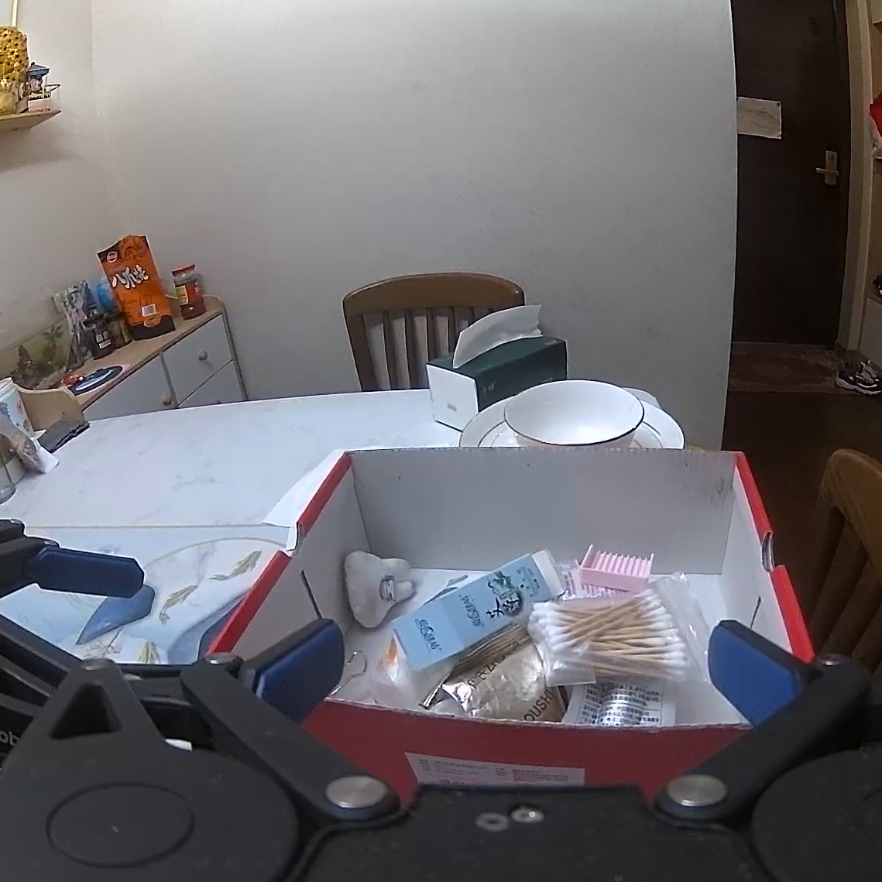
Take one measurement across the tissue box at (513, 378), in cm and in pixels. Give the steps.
True size ≈ 16.3 cm
Opposite edges: (432, 398), (566, 365)
Size in pixels = sqrt((566 - 432)^2 + (398 - 365)^2) = 138 px
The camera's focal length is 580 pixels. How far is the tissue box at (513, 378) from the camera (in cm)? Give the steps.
Distance = focal length * true size / size in pixels = 580 * 16.3 / 138 = 68.5 cm
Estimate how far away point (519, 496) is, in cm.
40.4
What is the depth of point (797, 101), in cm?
215.3
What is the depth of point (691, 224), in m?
1.183
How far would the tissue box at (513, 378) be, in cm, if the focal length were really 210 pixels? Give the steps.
Distance = focal length * true size / size in pixels = 210 * 16.3 / 138 = 24.8 cm
